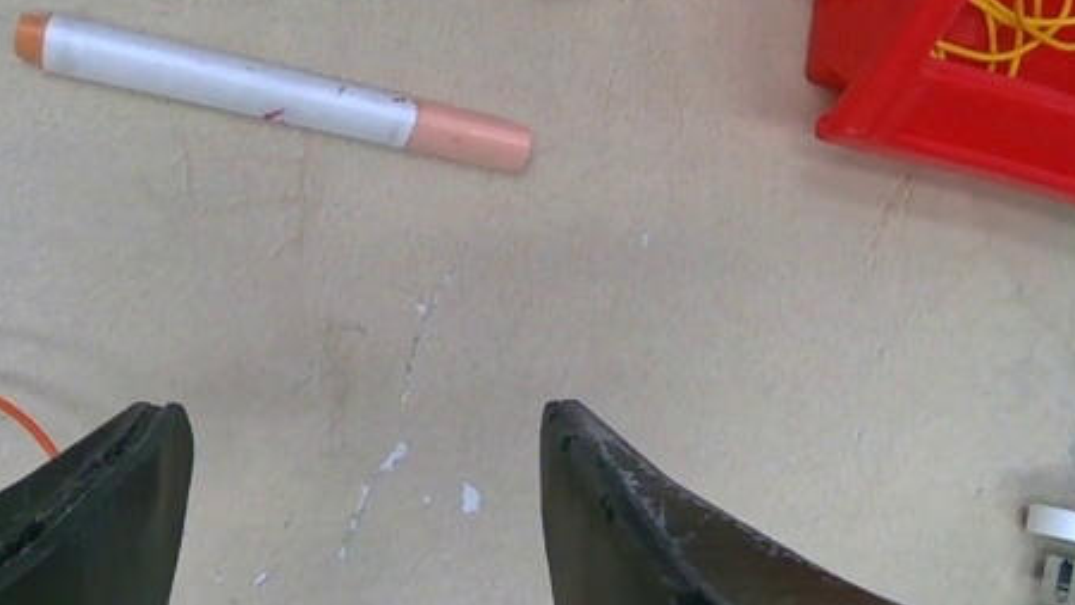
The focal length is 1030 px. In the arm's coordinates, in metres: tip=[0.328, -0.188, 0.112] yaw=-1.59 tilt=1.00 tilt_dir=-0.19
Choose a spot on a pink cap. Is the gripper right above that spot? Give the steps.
Pink cap: at (459, 135)
Going straight down, the gripper lands at: (271, 418)
Gap right in the image: about 0.043 m
Gap up in the image: about 0.069 m
Image right, in the arm's axes = (cos(yaw), sin(yaw)) = (cos(-1.59), sin(-1.59)) = (-0.019, -1.000)
Image up, in the arm's axes = (-sin(yaw), cos(yaw)) = (1.000, -0.019)
Move = gap right * image right + gap up * image up = 0.043 * (-0.019, -1.000) + 0.069 * (1.000, -0.019) = (0.068, -0.044) m
Target = tip + move = (0.328, -0.188) + (0.068, -0.044) = (0.396, -0.232) m
Length of the move = sqrt(0.068^2 + (-0.044)^2) = 0.081 m
Lined up (within 0.02 m)? 0.081 >= 0.02, so no
